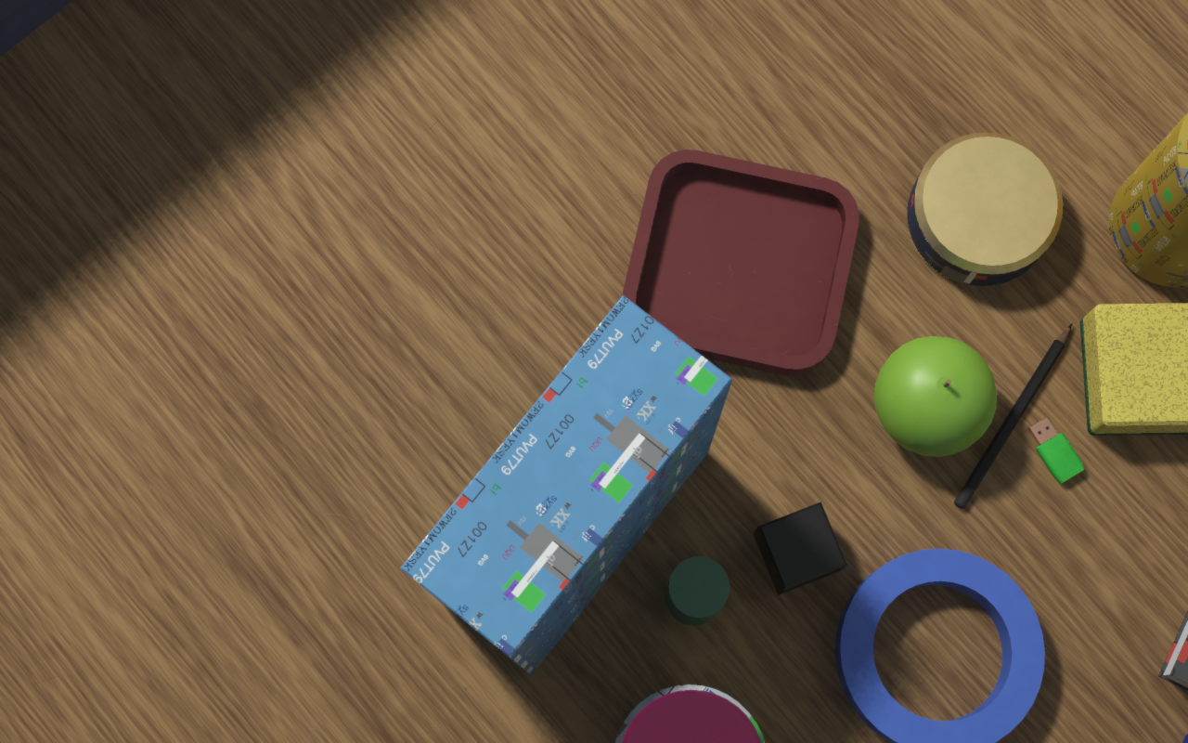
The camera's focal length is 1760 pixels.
Q: Give me the direct distance from the box at x=574, y=486 to the cube at x=799, y=548.
(1) 18 in
(2) 8 in
(3) 84 in
(4) 39 in
A: (2)
Q: Is the gap between the camera and point x=66, y=117 smaller than 50 in?
(1) Yes
(2) No
A: (1)
Q: please estimate depth for point x=918, y=241
(1) 60 in
(2) 40 in
A: (2)
Q: How far away from the viewer does the cube at x=799, y=548 sit?
(1) 20 in
(2) 38 in
A: (2)
Q: From this vantage point, how far off is point x=1183, y=384?
(1) 64 in
(2) 39 in
(3) 105 in
A: (2)
Q: Which is nearer to us in this shot, the USB stick at x=1055, y=451 or the box at x=574, y=486?
(1) the box
(2) the USB stick
A: (1)
Q: closer to camera: point x=551, y=470 or point x=975, y=100?
(1) point x=551, y=470
(2) point x=975, y=100
A: (1)
Q: How much distance separates the camera from point x=718, y=259?
(1) 25 in
(2) 41 in
A: (2)
